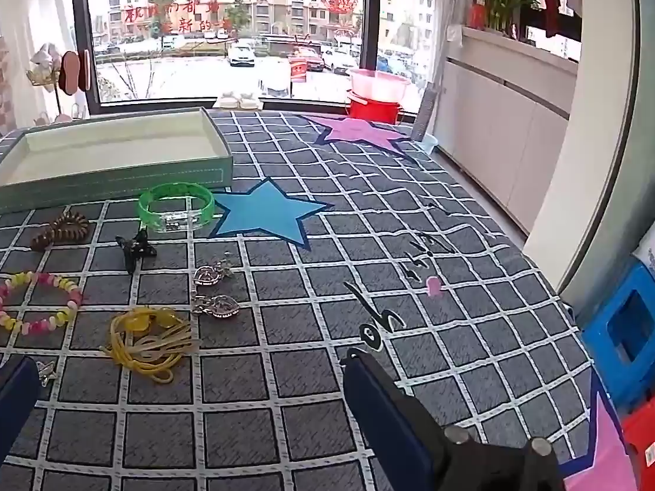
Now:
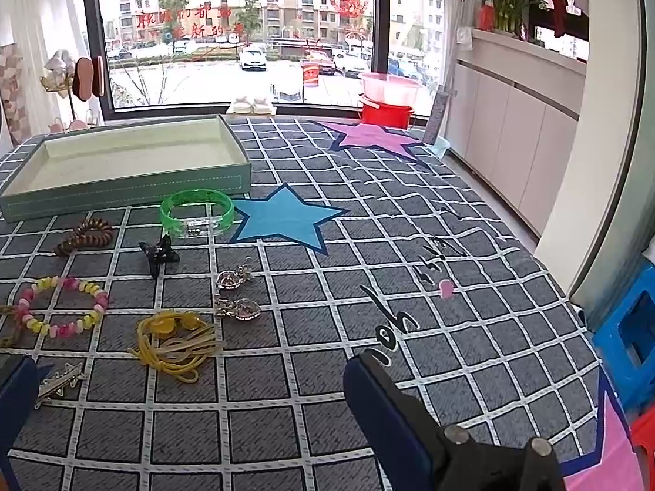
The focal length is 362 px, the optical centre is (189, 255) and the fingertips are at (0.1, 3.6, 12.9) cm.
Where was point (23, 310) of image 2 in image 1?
out of view
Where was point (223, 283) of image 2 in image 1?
[200, 279]
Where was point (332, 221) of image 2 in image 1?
[316, 216]
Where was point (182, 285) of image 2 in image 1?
[159, 281]
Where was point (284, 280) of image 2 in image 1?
[265, 276]
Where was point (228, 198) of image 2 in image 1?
[209, 192]
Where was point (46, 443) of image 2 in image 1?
[16, 444]
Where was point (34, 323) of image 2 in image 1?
[7, 320]
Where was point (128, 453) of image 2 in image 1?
[99, 456]
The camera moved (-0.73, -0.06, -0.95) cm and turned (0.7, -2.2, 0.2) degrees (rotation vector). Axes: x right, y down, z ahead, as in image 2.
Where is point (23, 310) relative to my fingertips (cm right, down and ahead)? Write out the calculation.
Same point in image 1: out of view, so can't triangulate
Depth ≈ 25.7 cm
Right of the camera ≈ -12.8 cm
Down from the camera ≈ 4.3 cm
From the fingertips = (right, down, depth) - fingertips = (-12.8, 4.3, 25.7) - (0.1, 3.6, 12.9) = (-12.9, 0.7, 12.8) cm
Would closing now pinch that exact spot? no
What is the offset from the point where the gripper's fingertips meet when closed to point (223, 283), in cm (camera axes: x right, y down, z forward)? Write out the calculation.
Same point in image 1: (200, 279)
Lens distortion: small
Without the rotation = (200, 279) rotated by (-0.7, 2.2, -0.2) degrees = (214, 283)
Shift in x = 214 - 223 = -9 px, too small to triangulate
Depth ≈ 28.2 cm
Right of the camera = (x - centre x) · depth / focal length = (223 - 189) · 28.2 / 362 = 2.6 cm
Down from the camera = (y - centre y) · depth / focal length = (283 - 255) · 28.2 / 362 = 2.2 cm
From the fingertips = (right, down, depth) - fingertips = (2.6, 2.2, 28.2) - (0.1, 3.6, 12.9) = (2.5, -1.4, 15.3) cm
Would closing now pinch that exact spot? no
